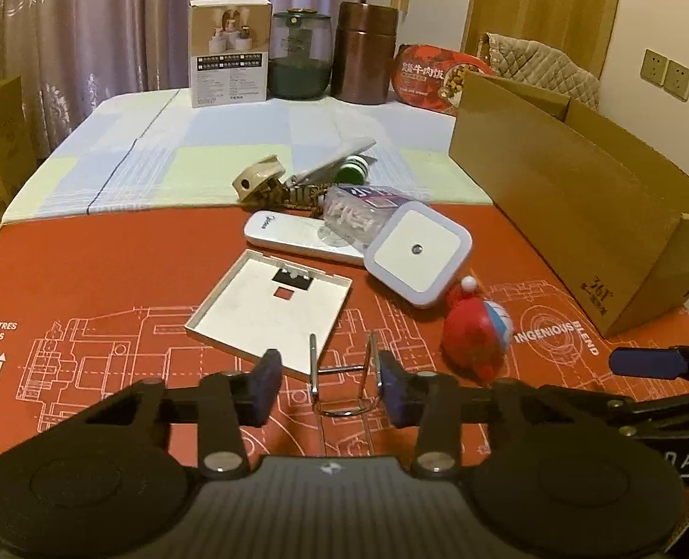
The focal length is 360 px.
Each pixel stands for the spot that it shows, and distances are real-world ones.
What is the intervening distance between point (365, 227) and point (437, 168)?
0.227 metres

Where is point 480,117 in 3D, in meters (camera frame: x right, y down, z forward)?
(0.167, -0.195, 0.392)

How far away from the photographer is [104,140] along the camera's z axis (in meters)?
0.417

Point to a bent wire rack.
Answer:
(344, 413)

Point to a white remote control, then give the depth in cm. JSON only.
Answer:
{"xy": [301, 240], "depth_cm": 28.7}

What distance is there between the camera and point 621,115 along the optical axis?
0.727m

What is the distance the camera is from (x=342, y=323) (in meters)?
0.245

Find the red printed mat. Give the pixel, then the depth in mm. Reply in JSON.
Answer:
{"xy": [96, 271], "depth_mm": 248}

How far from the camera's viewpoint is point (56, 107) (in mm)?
1102

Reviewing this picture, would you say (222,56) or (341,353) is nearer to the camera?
(341,353)

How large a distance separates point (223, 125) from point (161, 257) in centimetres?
28.8

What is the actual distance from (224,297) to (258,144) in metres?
0.270

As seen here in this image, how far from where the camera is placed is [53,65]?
96.1cm

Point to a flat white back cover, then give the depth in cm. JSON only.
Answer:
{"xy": [274, 310], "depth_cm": 24.5}

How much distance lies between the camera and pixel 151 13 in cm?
94.8

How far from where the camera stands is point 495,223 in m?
0.367

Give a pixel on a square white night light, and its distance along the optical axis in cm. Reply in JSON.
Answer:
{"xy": [418, 252], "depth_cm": 25.2}

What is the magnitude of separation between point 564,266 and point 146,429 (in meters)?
0.344

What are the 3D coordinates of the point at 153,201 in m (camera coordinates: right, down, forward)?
(-0.190, -0.078, 0.325)

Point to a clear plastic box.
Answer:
(359, 210)

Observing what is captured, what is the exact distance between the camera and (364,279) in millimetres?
279

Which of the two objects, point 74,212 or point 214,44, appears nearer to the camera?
point 74,212

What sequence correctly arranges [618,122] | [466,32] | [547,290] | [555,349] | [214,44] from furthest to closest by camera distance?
[618,122] > [466,32] > [214,44] > [547,290] > [555,349]
